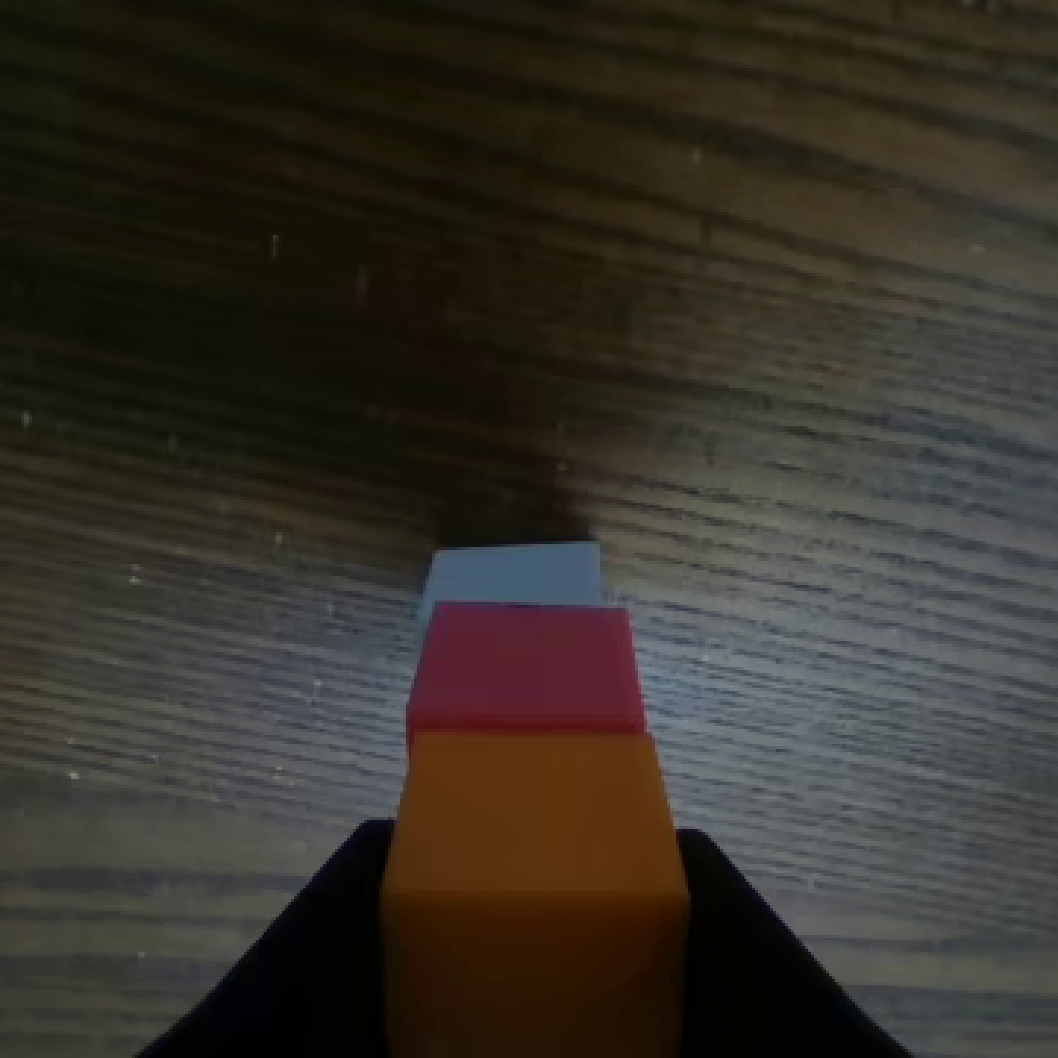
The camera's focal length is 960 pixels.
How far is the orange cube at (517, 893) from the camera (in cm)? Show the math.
Physical span ~ 2.5 cm
Endpoints: (383, 893), (686, 893)
Span in pixels = 686 - 383 = 303 px
Depth = focal length * physical span / span in pixels = 960 * 2.5 / 303 = 7.9 cm
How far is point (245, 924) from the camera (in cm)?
17.8
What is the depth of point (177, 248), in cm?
13.6
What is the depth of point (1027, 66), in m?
0.125
